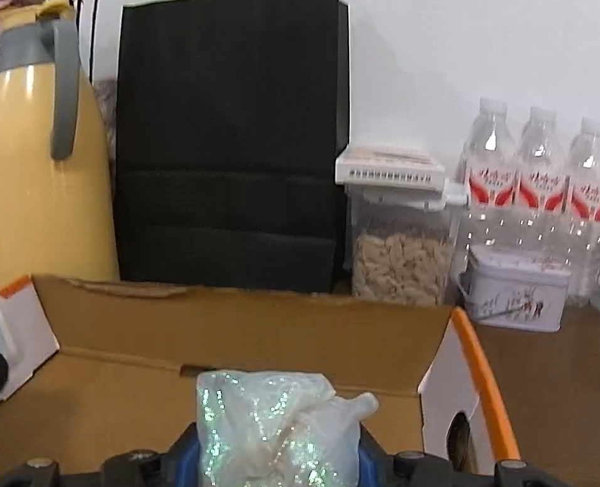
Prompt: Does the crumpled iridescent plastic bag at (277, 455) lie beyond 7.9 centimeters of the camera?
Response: Yes.

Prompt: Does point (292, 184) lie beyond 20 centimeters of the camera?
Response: Yes.

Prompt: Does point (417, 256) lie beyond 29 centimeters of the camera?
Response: Yes.

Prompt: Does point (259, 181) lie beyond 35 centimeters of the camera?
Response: Yes.

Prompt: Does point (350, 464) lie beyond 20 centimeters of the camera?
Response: No.

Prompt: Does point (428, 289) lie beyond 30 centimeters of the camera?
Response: Yes.

